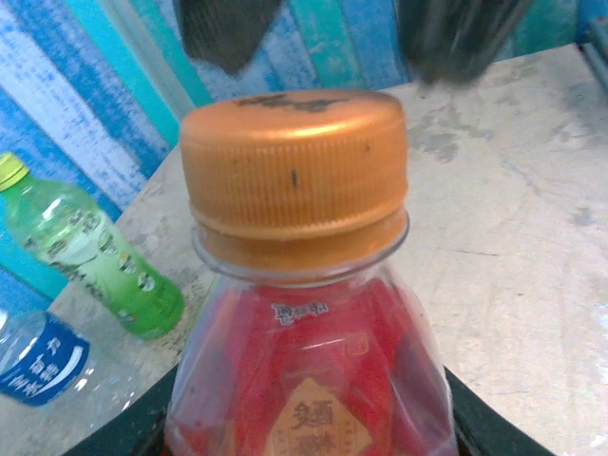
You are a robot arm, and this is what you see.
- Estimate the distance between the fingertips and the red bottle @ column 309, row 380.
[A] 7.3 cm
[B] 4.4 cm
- [B]
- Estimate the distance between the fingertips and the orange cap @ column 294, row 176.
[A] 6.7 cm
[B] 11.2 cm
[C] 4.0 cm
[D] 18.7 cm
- [A]
